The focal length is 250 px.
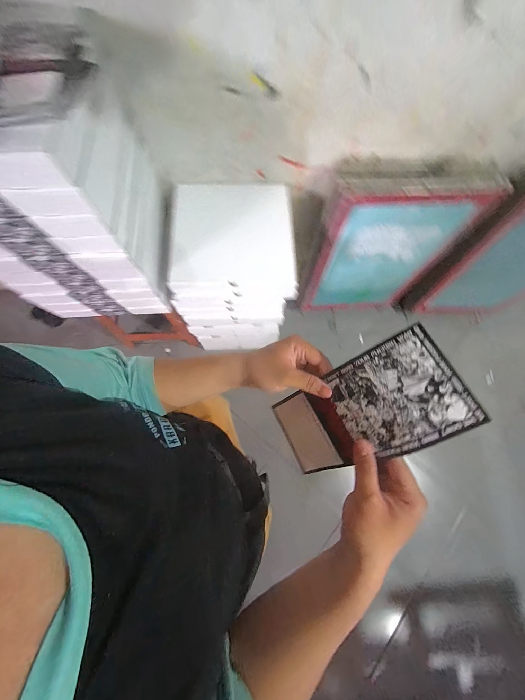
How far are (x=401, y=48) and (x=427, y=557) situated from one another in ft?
6.43

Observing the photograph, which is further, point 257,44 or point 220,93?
point 220,93

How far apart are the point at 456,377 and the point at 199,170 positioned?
2.783 ft

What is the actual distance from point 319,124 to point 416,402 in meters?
0.79

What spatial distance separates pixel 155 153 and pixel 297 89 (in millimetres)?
396

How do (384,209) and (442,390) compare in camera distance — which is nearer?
(442,390)

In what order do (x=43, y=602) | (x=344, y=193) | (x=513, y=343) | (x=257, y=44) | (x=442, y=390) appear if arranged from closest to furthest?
(x=43, y=602), (x=442, y=390), (x=257, y=44), (x=344, y=193), (x=513, y=343)

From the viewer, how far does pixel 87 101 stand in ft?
1.32

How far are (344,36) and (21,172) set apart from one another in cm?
65.5

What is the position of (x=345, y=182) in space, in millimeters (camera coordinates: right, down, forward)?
(232, -468, 711)

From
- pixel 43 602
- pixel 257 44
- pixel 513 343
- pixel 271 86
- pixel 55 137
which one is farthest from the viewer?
pixel 513 343

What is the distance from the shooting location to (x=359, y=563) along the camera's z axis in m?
0.23

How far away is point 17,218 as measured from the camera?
17.71 inches

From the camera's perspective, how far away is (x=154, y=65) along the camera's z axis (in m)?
0.54

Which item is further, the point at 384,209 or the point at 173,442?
the point at 384,209

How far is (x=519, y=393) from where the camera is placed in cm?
150.7

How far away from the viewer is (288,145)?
2.333ft

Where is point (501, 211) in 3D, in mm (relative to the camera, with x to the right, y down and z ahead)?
(774, -450, 824)

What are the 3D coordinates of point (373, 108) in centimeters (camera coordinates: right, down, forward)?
(29.0, -63.0, 66.5)

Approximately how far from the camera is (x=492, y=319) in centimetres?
134.4

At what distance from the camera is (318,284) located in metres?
1.09

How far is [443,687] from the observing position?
3.306 feet

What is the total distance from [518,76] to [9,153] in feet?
3.50
